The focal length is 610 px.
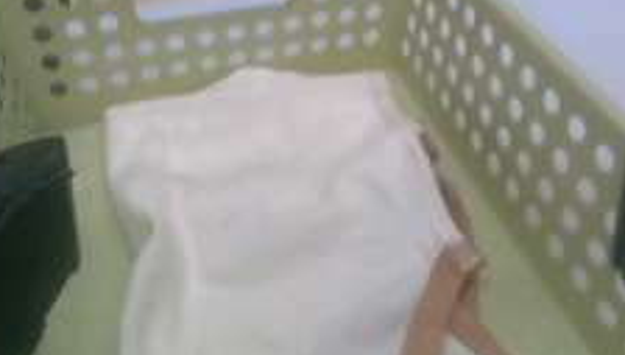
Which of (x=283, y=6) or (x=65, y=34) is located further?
(x=283, y=6)

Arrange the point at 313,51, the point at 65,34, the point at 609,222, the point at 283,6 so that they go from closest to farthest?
the point at 609,222 → the point at 65,34 → the point at 283,6 → the point at 313,51

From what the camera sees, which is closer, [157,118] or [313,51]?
[157,118]

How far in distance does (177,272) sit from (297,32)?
0.14 m

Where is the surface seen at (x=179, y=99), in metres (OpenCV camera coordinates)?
(-0.066, -0.039, 0.295)

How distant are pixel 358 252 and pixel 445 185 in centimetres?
5.2

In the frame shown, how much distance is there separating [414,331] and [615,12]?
0.29 meters

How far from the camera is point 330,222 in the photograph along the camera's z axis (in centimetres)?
24.7

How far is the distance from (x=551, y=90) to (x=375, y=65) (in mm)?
131

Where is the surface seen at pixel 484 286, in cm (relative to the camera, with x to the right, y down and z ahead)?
(6.7, 4.2, 24.5)

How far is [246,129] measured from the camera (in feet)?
0.93

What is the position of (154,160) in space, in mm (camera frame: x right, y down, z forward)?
(-71, -8, 268)

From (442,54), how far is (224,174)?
0.12 meters

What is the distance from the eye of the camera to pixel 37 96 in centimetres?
28.1

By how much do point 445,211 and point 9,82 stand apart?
7.53 inches

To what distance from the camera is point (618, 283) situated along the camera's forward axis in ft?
0.69

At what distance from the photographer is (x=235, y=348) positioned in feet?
0.69

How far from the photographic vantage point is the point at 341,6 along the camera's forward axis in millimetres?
307

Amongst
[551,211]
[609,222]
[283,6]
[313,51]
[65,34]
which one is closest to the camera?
[609,222]

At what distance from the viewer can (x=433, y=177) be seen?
25.6 centimetres

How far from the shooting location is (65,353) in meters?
0.22

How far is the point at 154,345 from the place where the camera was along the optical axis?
20.5cm

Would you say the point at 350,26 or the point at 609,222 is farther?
the point at 350,26
